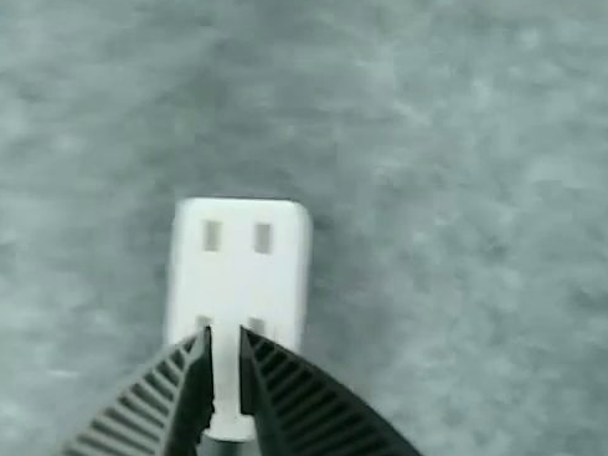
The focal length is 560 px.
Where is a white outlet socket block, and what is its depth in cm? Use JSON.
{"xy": [240, 262], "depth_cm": 13.2}
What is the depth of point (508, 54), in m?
0.161
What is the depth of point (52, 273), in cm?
14.3
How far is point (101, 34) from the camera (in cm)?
14.6
